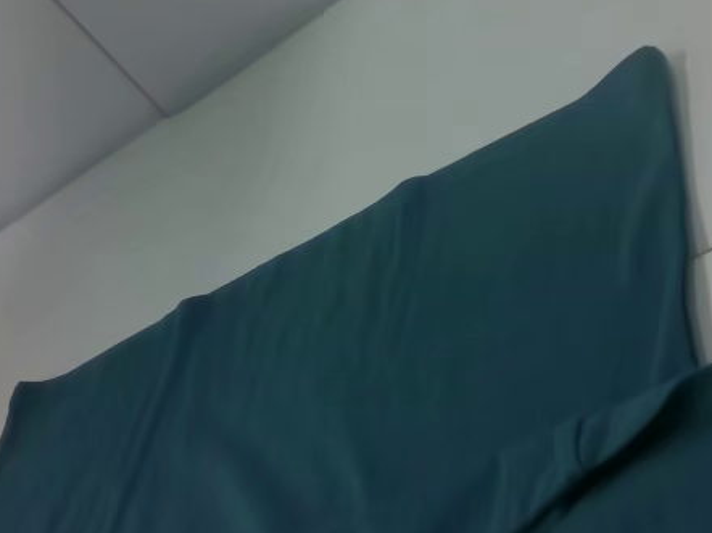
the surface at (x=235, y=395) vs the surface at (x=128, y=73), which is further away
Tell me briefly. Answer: That would be the surface at (x=128, y=73).
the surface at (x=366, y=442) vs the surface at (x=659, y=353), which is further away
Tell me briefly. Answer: That would be the surface at (x=366, y=442).
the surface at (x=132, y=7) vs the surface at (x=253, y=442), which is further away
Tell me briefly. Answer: That would be the surface at (x=132, y=7).
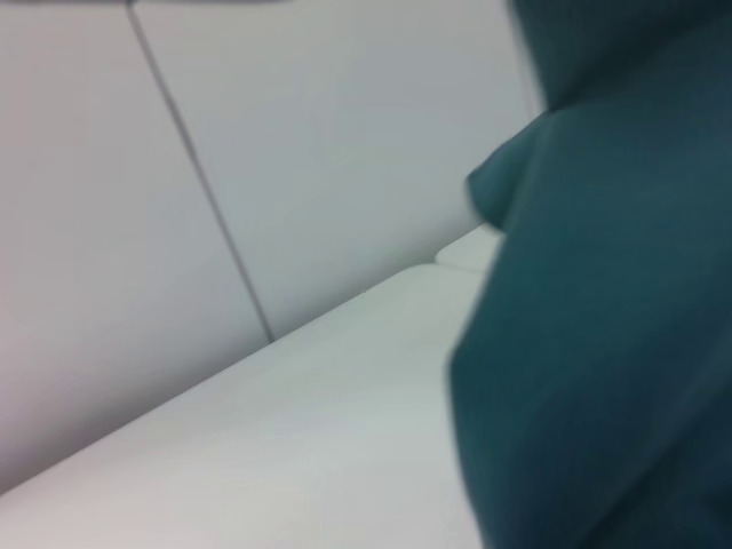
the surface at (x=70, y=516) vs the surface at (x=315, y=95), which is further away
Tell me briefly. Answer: That would be the surface at (x=315, y=95).
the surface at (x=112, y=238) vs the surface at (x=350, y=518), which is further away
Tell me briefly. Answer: That would be the surface at (x=112, y=238).
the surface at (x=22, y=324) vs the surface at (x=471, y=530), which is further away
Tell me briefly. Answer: That would be the surface at (x=22, y=324).
